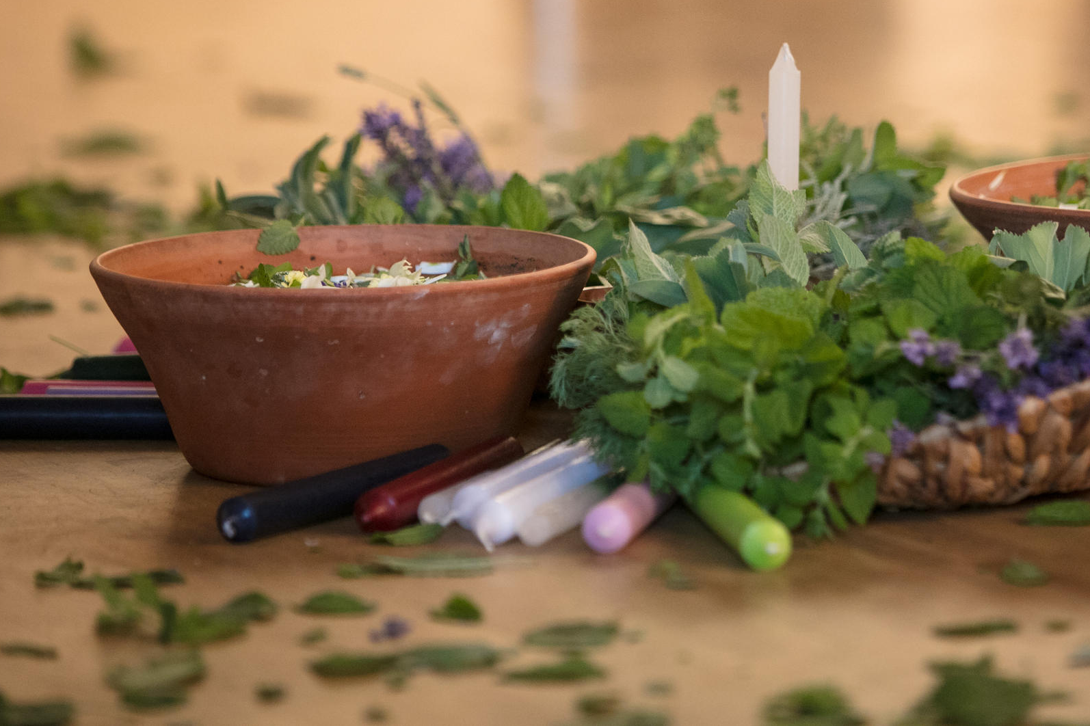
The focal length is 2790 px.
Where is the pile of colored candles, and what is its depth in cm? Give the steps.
Position in the image: (559, 501)
Edge pixels: (363, 493), (786, 529)
Apparent size = √((786 − 363)² + (529 − 493)²) = 425 px
Real size ≈ 17.5 cm
Distance from the camera = focal length × real size / apparent size = 2790 × 17.5 / 425 = 114.9 cm
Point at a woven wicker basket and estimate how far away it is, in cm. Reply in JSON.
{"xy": [1058, 438], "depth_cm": 112.1}
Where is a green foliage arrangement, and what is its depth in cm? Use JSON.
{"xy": [872, 346], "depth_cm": 113.3}
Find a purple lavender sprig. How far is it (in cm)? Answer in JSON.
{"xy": [1063, 354], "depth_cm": 112.6}
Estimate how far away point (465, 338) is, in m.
1.196
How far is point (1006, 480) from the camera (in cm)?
113.9
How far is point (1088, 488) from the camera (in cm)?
117.0
